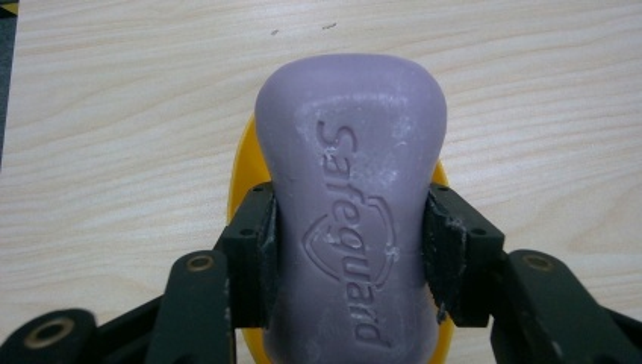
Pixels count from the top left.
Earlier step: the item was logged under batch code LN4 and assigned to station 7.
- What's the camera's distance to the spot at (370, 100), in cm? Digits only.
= 7.6
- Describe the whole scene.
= A black two-fingered gripper holds a purple bar of soap with the word Safeguard pressed into it. Behind the soap is a rounded yellow object, resting on a pale surface with a wood-grain pattern.
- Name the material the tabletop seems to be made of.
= Wood or wood-look laminate
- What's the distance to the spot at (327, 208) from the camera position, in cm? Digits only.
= 8.0
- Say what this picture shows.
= A purple bar of soap is held between the black jaws of a gripper, above a yellow object on a light wood-grain surface.
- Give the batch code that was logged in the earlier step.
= LN4
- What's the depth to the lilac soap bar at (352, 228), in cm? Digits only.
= 7.9
